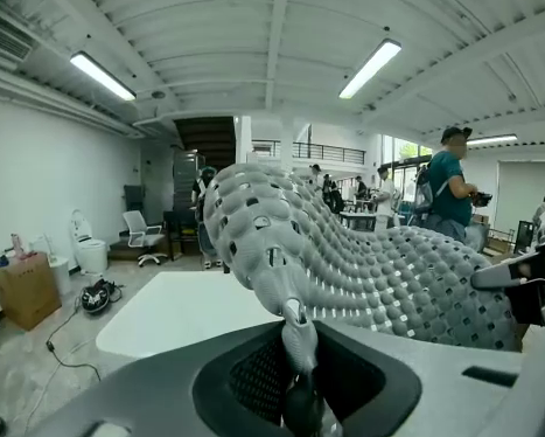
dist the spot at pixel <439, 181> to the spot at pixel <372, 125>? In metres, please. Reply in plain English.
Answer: The straight-line distance between the spot at pixel <439, 181> and the spot at pixel <372, 125> is 3.19 metres.
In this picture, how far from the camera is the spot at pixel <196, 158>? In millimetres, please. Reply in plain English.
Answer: In camera coordinates, the spot at pixel <196, 158> has a depth of 3449 millimetres.
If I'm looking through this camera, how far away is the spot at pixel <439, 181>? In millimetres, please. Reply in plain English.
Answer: The camera sees the spot at pixel <439, 181> at a depth of 900 millimetres.
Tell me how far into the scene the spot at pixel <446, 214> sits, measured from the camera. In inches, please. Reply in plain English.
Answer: The spot at pixel <446, 214> sits 35 inches from the camera.
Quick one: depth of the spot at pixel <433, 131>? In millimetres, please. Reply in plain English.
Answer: The spot at pixel <433, 131> is at a depth of 2980 millimetres.
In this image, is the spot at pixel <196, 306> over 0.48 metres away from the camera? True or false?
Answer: true
